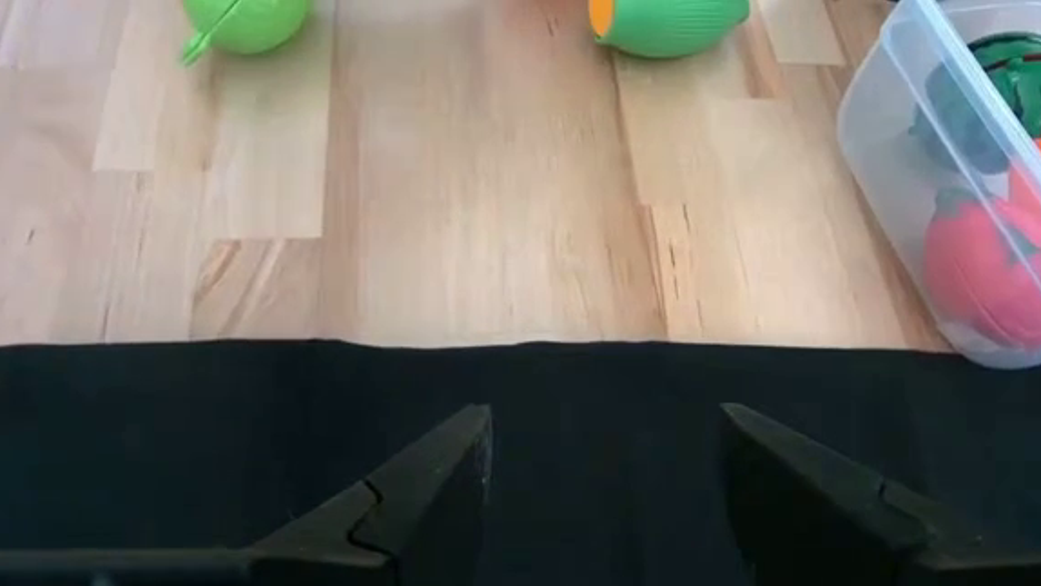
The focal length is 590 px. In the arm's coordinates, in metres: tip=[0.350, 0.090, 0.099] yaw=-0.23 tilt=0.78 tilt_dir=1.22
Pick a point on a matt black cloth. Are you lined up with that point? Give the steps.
Matt black cloth: at (581, 450)
Spot straight below the gripper: (551, 501)
Gap right in the image ≈ 0.010 m
Gap up in the image ≈ 0.018 m
Image right, in the arm's axes = (cos(yaw), sin(yaw)) = (cos(-0.23), sin(-0.23)) = (0.974, -0.228)
Image up, in the arm's axes = (-sin(yaw), cos(yaw)) = (0.228, 0.974)
Move = gap right * image right + gap up * image up = 0.010 * (0.974, -0.228) + 0.018 * (0.228, 0.974) = (0.014, 0.015) m
Goal = tip + move = (0.350, 0.090) + (0.014, 0.015) = (0.364, 0.105) m
Length of the move = sqrt(0.014^2 + 0.015^2) = 0.021 m
Lined up (within 0.02 m)? 0.021 >= 0.02, so no
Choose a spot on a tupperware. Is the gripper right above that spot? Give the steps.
Tupperware: at (887, 178)
Spot straight below the gripper: (551, 501)
Gap right in the image ≈ 0.152 m
Gap up in the image ≈ 0.144 m
Image right, in the arm's axes = (cos(yaw), sin(yaw)) = (cos(-0.23), sin(-0.23)) = (0.974, -0.228)
Image up, in the arm's axes = (-sin(yaw), cos(yaw)) = (0.228, 0.974)
Move = gap right * image right + gap up * image up = 0.152 * (0.974, -0.228) + 0.144 * (0.228, 0.974) = (0.181, 0.106) m
Goal = tip + move = (0.350, 0.090) + (0.181, 0.106) = (0.531, 0.196) m
Length of the move = sqrt(0.181^2 + 0.106^2) = 0.210 m
Lined up (within 0.02 m)? 0.210 >= 0.02, so no
